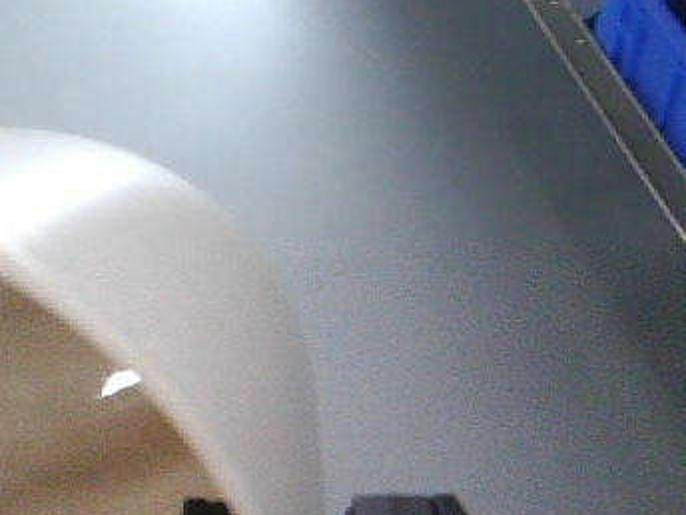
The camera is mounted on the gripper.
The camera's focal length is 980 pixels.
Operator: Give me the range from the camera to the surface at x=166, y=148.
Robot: 1.27 m
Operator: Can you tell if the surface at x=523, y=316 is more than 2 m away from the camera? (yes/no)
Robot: no
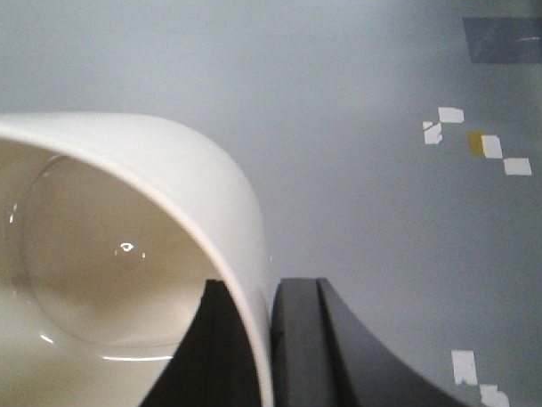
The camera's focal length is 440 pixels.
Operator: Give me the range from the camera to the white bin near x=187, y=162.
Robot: 0.11 m
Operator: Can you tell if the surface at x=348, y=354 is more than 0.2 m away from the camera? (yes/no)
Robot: no
